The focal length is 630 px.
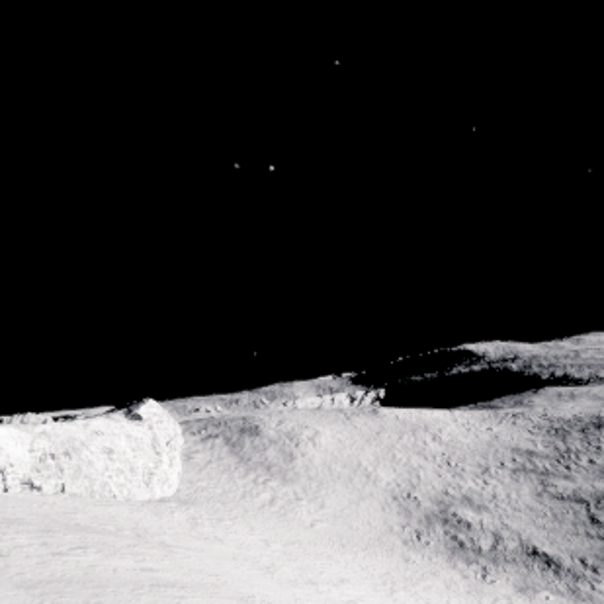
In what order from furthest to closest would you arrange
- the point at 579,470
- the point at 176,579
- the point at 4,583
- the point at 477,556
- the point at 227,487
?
the point at 579,470 → the point at 227,487 → the point at 477,556 → the point at 176,579 → the point at 4,583

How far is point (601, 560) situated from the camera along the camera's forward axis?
42.9 metres

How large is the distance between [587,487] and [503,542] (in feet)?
47.8

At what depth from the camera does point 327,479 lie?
201ft

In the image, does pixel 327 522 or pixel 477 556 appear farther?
pixel 327 522

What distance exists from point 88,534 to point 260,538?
15367 millimetres

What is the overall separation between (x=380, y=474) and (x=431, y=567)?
2019cm

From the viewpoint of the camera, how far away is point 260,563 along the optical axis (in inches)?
1369

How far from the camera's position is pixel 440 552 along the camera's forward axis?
1843 inches

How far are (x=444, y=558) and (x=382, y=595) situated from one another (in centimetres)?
1429

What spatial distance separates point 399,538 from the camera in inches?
1938

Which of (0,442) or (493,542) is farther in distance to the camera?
(493,542)

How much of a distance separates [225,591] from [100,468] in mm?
24185

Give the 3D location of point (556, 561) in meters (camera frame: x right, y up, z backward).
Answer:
(19.43, -20.17, -43.63)

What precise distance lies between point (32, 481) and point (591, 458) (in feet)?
179

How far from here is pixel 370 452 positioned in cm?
6965

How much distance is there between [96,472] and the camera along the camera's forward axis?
45.5 metres

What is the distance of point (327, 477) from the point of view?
61.6m

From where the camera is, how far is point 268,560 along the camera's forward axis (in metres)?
37.0

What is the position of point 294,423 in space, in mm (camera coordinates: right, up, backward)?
(-448, -15754, -78393)

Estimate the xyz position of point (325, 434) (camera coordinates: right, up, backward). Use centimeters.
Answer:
(323, -1642, -7413)

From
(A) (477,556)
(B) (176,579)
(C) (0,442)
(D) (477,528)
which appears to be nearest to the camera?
(B) (176,579)

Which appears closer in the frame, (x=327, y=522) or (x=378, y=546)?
(x=378, y=546)
